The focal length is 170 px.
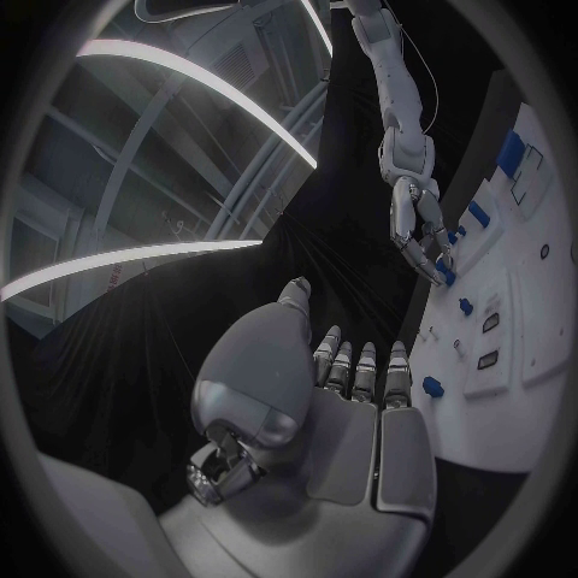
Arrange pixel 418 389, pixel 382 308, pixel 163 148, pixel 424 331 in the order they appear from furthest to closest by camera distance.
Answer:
pixel 163 148
pixel 382 308
pixel 424 331
pixel 418 389

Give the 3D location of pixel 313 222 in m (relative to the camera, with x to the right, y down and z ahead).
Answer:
(0.213, -0.528, 1.548)

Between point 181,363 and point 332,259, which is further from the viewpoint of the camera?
point 332,259

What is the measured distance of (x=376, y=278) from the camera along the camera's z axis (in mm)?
1178

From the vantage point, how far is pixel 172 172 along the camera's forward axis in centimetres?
178.3

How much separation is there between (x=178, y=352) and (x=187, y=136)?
7.249 ft

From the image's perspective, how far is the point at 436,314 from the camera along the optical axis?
202mm

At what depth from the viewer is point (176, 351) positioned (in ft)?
1.81

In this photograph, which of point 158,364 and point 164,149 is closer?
point 158,364

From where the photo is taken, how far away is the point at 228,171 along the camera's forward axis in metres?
2.39

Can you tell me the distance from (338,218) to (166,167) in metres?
2.36

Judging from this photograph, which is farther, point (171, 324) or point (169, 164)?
point (169, 164)

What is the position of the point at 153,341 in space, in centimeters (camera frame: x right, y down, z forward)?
(-56.8, 17.0, 52.4)

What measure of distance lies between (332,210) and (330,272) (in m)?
0.51

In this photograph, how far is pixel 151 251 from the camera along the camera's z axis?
46.51 inches

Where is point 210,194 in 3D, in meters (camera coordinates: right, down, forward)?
(-1.394, -1.306, 2.438)

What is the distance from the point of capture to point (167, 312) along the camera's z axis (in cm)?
64.2

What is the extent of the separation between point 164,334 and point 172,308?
13.2 centimetres

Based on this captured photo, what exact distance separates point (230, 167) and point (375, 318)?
9.084ft

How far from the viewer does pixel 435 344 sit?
0.563ft

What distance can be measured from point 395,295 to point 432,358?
1094 mm

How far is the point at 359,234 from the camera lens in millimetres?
1270

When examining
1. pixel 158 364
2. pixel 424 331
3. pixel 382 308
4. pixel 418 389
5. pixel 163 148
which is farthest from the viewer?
pixel 163 148
